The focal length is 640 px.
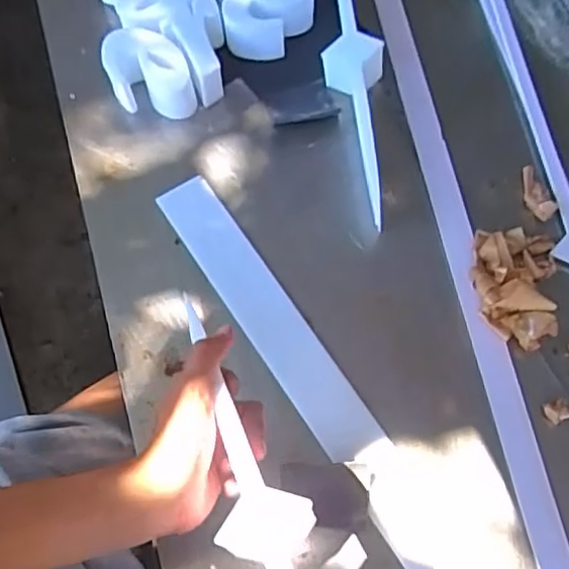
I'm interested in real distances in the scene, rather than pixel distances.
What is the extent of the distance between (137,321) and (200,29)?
11.72 inches

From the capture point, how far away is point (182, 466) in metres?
0.37

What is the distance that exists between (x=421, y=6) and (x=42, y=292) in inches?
41.53

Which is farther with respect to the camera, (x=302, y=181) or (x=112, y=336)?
(x=302, y=181)

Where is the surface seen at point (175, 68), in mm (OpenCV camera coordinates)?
(-103, -197, 652)

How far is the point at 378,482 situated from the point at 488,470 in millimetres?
89

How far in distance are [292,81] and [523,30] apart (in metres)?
0.24

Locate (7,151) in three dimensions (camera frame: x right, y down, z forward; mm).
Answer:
(-736, -337, 1803)

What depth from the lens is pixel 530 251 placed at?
586 millimetres

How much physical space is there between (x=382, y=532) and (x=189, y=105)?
17.27 inches

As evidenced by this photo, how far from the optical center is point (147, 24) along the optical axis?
67.7 cm

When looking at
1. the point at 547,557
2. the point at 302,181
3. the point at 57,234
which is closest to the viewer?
the point at 547,557

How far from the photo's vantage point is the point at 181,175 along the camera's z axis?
64.6 cm

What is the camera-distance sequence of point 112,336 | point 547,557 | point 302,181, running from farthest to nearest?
point 302,181 > point 112,336 > point 547,557

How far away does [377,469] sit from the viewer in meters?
0.49

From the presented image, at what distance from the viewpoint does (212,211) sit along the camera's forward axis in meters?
0.62

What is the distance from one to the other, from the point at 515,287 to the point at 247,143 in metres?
0.30

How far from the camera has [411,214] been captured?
0.61 meters

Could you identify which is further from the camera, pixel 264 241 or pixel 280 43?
pixel 280 43

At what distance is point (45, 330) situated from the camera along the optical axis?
4.617ft

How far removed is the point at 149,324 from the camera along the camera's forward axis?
0.58 m

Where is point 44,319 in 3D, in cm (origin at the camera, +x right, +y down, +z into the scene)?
(-52.8, 8.8, 142.7)
